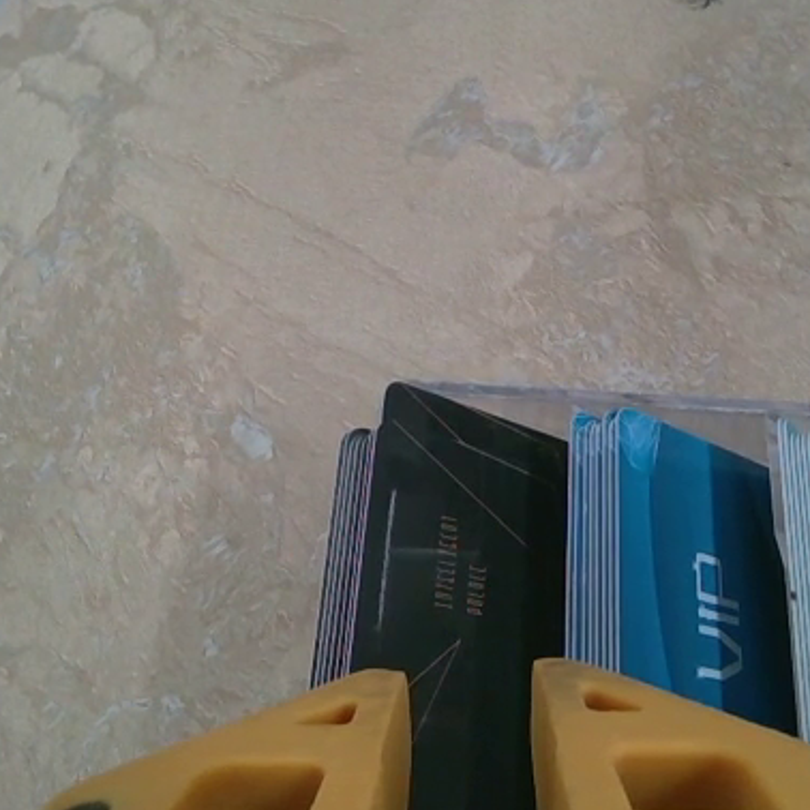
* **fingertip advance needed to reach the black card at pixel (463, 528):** 4.1 centimetres
